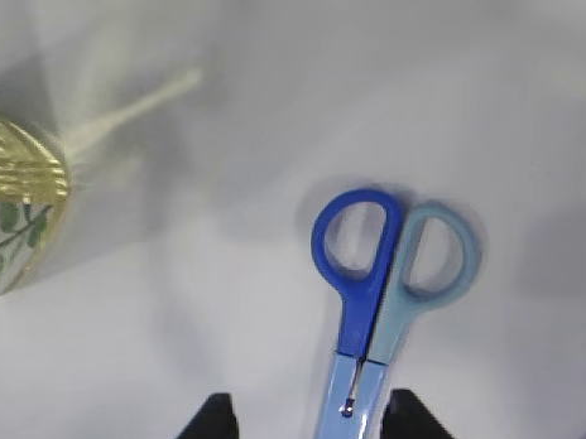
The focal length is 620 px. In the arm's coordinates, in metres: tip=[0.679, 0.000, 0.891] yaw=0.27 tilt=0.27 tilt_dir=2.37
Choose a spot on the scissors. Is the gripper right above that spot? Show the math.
Scissors: at (379, 305)
Going straight down, the gripper lands at: (337, 306)
Error right in the image: about 0.015 m
Error up in the image: about 0.000 m
Image right, in the arm's axes = (cos(yaw), sin(yaw)) = (cos(0.27), sin(0.27)) = (0.964, 0.267)
Image up, in the arm's axes = (-sin(yaw), cos(yaw)) = (-0.267, 0.964)
Move = error right * image right + error up * image up = 0.015 * (0.964, 0.267) + 0.000 * (-0.267, 0.964) = (0.014, 0.004) m
New position = tip + move = (0.679, 0.000) + (0.014, 0.004) = (0.693, 0.004) m
Length of the move = sqrt(0.014^2 + 0.004^2) = 0.015 m
Lined up (within 0.02 m)? 0.015 < 0.02, so yes
